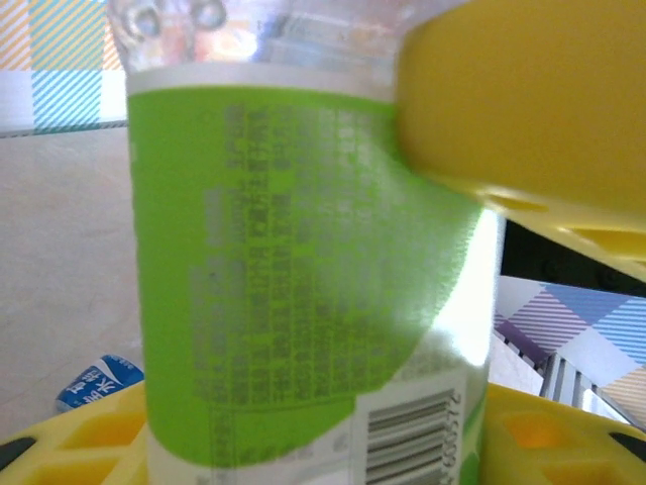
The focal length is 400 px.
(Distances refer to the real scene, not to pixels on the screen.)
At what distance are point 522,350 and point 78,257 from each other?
0.701 meters

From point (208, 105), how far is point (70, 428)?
5.8cm

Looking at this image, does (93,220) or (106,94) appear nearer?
(93,220)

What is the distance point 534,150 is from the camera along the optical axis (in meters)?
0.035

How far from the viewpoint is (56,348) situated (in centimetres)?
34.5

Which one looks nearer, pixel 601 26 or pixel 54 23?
pixel 601 26

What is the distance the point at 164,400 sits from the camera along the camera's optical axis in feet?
0.162

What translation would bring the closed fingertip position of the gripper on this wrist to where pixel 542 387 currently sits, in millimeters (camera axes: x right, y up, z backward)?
(348, -187, -515)

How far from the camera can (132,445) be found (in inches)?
2.39

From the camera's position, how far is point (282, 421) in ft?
0.154

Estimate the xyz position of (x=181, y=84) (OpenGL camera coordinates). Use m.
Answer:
(-0.015, 0.017, -0.043)

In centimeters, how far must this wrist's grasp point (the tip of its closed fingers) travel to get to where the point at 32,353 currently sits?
34.7

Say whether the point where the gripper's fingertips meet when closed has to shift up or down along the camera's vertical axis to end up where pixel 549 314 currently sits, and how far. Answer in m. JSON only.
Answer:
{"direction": "down", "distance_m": 0.084}

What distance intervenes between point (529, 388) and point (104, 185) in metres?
0.655

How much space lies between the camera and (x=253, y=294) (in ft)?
0.145

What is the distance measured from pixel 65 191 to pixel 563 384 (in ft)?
2.505

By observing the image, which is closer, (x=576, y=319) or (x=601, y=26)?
(x=601, y=26)

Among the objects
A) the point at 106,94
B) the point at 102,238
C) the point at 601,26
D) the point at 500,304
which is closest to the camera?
the point at 601,26

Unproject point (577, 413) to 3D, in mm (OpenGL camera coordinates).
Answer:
(45, -29, -68)

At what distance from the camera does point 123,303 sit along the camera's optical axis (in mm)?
401

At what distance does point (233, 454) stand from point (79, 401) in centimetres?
29.2

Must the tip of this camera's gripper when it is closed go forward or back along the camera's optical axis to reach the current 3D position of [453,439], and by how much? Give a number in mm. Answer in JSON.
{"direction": "back", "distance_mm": 37}

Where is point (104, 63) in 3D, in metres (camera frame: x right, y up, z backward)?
(-0.290, 0.246, -0.535)

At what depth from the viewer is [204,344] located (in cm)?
4.6

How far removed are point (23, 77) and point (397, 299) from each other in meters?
0.595

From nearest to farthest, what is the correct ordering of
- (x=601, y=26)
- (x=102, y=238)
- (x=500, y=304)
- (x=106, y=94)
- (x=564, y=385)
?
(x=601, y=26), (x=102, y=238), (x=106, y=94), (x=564, y=385), (x=500, y=304)

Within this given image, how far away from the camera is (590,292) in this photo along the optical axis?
612mm
